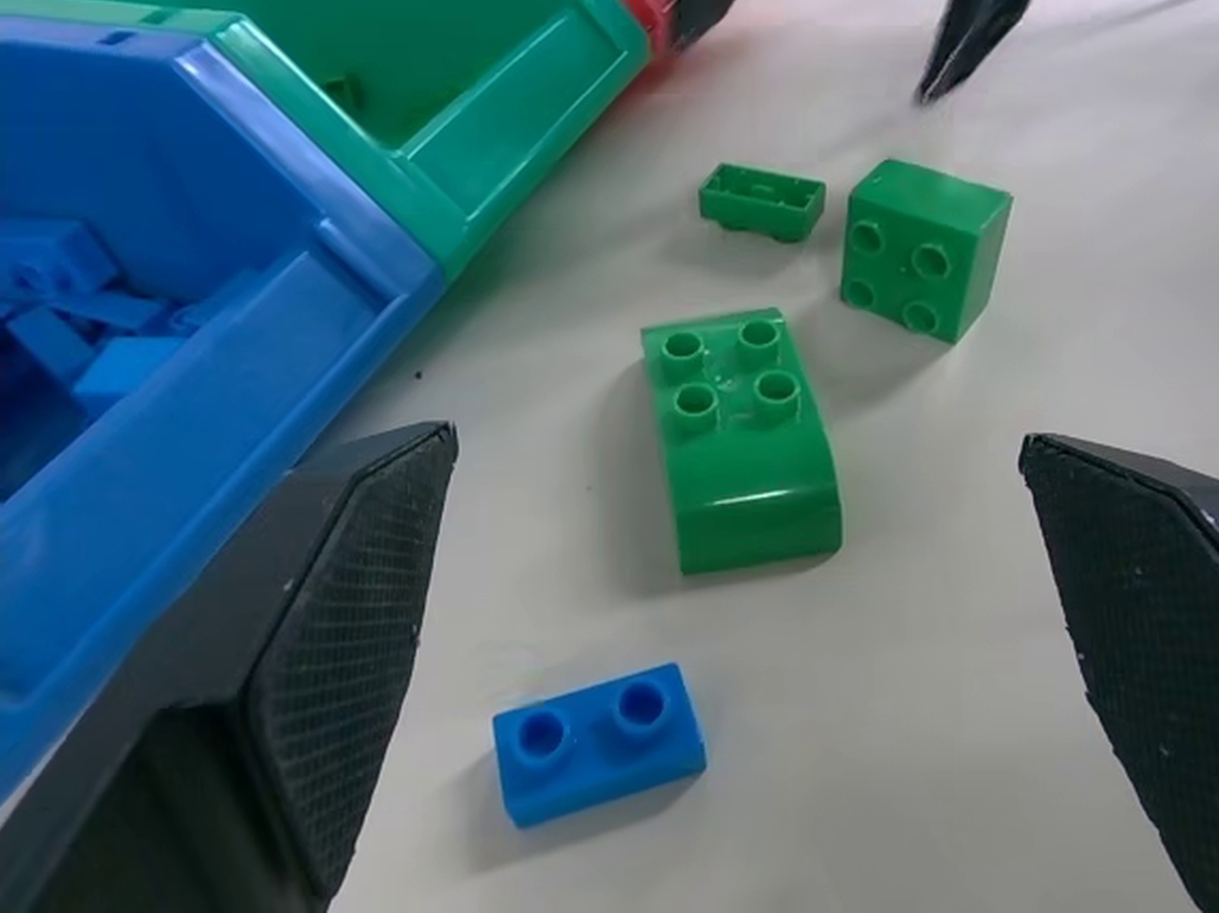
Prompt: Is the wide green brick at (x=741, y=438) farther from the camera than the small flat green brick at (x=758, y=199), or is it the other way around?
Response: the small flat green brick

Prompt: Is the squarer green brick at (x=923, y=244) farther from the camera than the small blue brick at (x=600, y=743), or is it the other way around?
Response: the squarer green brick

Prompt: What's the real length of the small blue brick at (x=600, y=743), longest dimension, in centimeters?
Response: 3.1 cm

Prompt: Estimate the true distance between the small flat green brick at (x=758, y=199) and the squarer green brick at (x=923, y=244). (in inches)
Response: 2.3 in

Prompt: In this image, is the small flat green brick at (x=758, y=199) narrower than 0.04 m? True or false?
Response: true

